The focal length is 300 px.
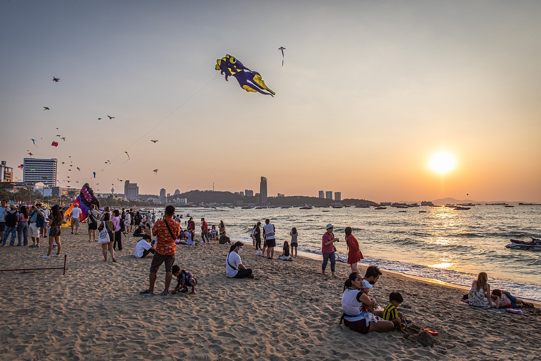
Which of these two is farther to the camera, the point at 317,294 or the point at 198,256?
the point at 198,256

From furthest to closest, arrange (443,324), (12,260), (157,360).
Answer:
(12,260), (443,324), (157,360)

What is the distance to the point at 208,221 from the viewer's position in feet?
182

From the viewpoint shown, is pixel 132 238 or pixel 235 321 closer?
pixel 235 321

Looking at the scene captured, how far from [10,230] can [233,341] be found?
12256 mm

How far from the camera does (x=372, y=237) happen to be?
28422mm

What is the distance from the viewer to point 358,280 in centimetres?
477

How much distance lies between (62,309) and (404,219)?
61.9m

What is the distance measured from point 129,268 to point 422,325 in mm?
7523

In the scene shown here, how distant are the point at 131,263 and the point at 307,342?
693cm

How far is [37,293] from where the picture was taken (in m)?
5.78

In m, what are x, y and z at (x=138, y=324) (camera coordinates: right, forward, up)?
(-2.08, 4.67, -2.27)

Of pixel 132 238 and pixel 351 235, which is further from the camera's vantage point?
pixel 132 238

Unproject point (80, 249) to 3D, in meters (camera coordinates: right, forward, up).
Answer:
(-7.41, 11.55, -2.67)

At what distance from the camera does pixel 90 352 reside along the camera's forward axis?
3746 millimetres

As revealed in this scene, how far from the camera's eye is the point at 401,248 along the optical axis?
20984 millimetres

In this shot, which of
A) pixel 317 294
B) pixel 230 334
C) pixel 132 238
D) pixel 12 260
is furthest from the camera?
pixel 132 238

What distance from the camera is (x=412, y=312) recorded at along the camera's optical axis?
630cm

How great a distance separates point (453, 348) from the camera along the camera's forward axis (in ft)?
14.9

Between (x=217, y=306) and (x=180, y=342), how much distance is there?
1.61m

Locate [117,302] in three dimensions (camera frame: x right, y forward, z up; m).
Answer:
(-2.88, 5.58, -2.29)

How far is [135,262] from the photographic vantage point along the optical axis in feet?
30.9

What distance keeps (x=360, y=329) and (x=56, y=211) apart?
29.0 ft
